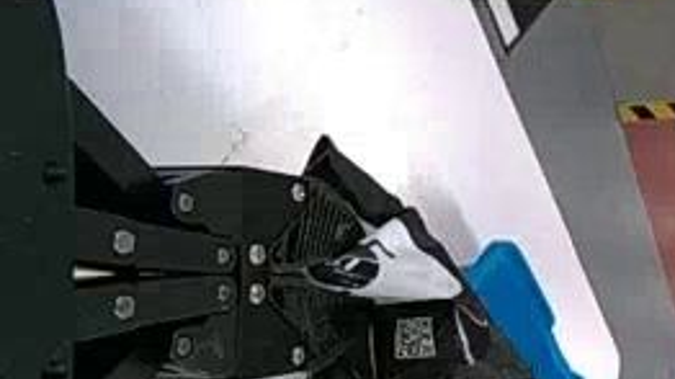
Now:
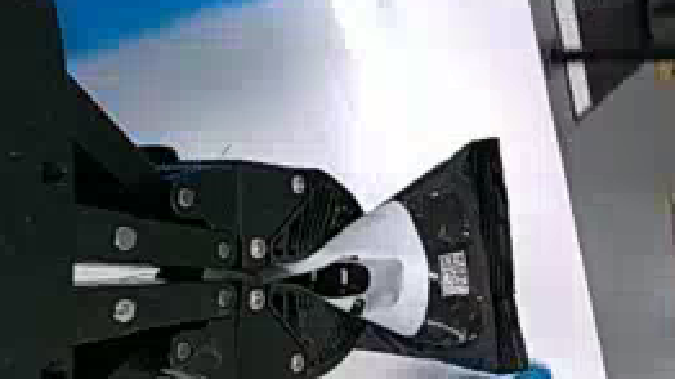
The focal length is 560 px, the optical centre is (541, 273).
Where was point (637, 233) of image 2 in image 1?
[594, 158]
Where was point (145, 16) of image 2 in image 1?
out of view
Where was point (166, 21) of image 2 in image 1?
out of view
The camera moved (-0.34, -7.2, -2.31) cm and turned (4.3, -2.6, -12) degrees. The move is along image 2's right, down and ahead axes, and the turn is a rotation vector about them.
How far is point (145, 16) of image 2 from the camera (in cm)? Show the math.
Match in image 1: out of view, so can't triangulate
Depth ≈ 20.1 cm
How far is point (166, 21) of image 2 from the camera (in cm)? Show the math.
Match in image 1: out of view, so can't triangulate
Depth ≈ 20.6 cm
